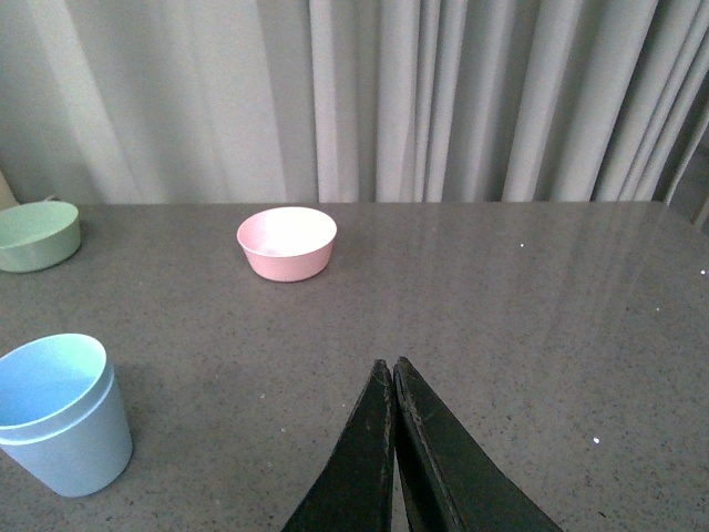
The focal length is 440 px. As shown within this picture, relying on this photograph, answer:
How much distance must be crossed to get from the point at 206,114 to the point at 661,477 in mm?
658

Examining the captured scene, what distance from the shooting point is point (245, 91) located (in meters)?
0.605

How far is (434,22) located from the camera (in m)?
0.545

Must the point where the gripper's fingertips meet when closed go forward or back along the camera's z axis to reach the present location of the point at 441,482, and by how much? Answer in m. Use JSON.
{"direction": "back", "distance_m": 0.037}

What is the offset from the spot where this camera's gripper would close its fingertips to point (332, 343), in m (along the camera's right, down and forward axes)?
(-0.029, 0.048, 0.336)

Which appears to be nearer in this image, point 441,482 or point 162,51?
point 441,482

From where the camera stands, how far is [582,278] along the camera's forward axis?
1.741 ft

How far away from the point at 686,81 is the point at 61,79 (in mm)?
844

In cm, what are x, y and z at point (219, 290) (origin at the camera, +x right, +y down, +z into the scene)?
(-15.5, 2.3, 50.7)

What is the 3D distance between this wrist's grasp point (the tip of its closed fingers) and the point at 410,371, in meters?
0.009

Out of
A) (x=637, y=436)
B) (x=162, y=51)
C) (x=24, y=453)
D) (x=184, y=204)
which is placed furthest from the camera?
(x=184, y=204)

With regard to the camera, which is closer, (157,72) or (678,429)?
(678,429)

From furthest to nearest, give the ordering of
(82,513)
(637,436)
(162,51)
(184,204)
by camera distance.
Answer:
(184,204), (162,51), (637,436), (82,513)

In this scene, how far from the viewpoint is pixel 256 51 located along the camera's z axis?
22.49 inches

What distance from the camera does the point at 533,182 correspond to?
0.693 meters

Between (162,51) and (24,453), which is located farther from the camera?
(162,51)

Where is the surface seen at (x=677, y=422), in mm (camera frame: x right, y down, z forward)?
(266, 125, 360)

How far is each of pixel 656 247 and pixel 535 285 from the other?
0.213 meters

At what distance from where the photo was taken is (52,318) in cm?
46.7

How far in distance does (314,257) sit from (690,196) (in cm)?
61.4

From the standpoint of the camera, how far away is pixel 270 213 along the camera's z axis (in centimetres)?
57.7

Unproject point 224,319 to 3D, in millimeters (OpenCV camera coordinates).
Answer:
(-138, 51, 466)

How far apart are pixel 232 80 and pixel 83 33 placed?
18.9 cm

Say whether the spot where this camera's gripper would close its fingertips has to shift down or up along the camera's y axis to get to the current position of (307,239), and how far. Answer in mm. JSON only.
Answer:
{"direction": "up", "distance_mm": 63}

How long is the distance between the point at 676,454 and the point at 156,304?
502mm

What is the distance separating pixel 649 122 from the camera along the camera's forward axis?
0.617 meters

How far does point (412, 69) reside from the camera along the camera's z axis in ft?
1.892
